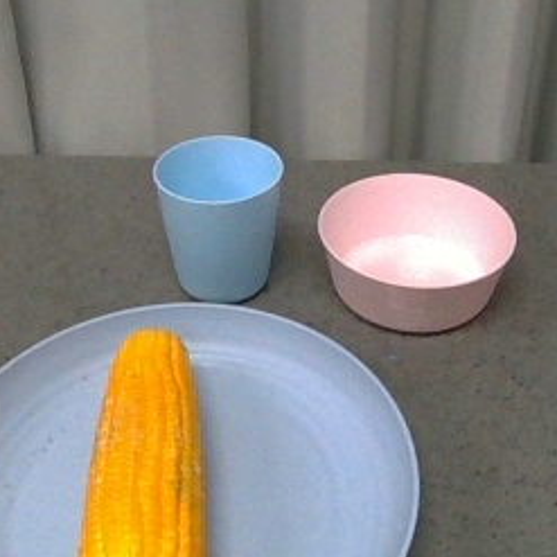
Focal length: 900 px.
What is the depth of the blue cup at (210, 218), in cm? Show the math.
Real size ≈ 6.6 cm
Opposite edges: (163, 218), (276, 218)
Size in pixels = 276 - 163 = 113 px
Distance from the camera = focal length * real size / size in pixels = 900 * 6.6 / 113 = 52.6 cm
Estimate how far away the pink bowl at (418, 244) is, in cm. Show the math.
Real size ≈ 11.2 cm
Opposite edges: (328, 253), (510, 253)
Size in pixels = 510 - 328 = 182 px
Distance from the camera = focal length * real size / size in pixels = 900 * 11.2 / 182 = 55.4 cm
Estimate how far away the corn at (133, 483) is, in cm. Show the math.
Real size ≈ 4.9 cm
Opposite edges: (89, 483), (204, 483)
Size in pixels = 204 - 89 = 115 px
Distance from the camera = focal length * real size / size in pixels = 900 * 4.9 / 115 = 38.3 cm
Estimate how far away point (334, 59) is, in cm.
67.5
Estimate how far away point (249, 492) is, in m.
0.425
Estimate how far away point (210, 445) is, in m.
0.450
